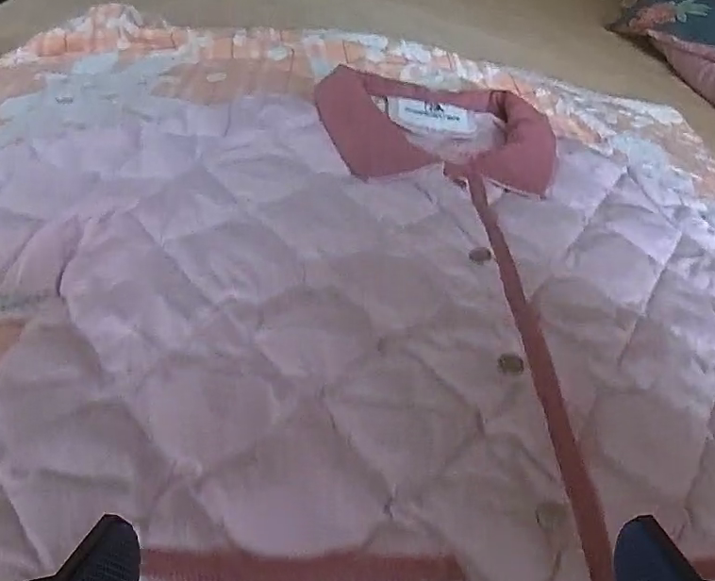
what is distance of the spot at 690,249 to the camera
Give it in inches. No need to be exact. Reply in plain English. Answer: Relative to the camera, the spot at 690,249 sits at a depth of 17 inches.
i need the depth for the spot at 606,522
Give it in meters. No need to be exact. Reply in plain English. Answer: The spot at 606,522 sits 0.25 meters from the camera.
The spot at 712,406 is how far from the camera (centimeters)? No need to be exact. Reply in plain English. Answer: Looking through the camera, the spot at 712,406 is about 32 centimeters away.
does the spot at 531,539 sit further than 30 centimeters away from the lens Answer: No.
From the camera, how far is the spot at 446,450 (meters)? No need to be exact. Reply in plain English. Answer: Seen from the camera, the spot at 446,450 lies at a depth of 0.27 meters.
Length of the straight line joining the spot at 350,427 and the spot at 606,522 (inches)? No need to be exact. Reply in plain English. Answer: Straight-line distance, the spot at 350,427 to the spot at 606,522: 5 inches.
